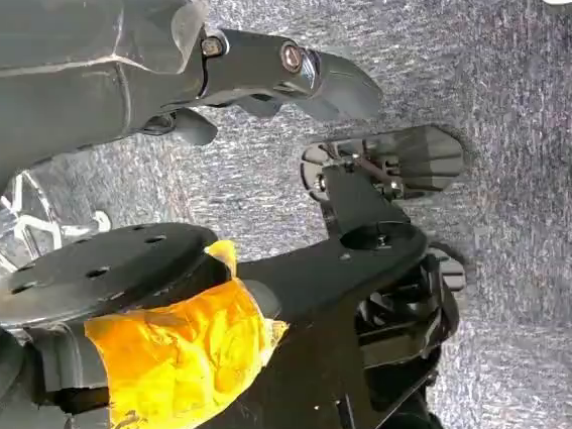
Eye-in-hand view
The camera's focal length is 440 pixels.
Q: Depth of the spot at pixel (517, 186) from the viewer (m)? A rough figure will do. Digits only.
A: 0.54
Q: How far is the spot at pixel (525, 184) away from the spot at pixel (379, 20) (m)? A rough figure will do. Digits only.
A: 0.26
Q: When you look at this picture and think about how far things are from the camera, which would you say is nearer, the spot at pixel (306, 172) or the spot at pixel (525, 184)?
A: spot at pixel (525, 184)
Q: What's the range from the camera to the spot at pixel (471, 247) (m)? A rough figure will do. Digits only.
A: 0.59
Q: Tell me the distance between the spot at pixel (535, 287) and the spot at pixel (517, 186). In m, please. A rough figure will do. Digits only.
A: 0.14
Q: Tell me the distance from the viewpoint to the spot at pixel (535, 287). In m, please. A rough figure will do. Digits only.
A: 0.57
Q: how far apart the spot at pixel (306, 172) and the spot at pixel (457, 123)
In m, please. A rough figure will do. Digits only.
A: 0.21
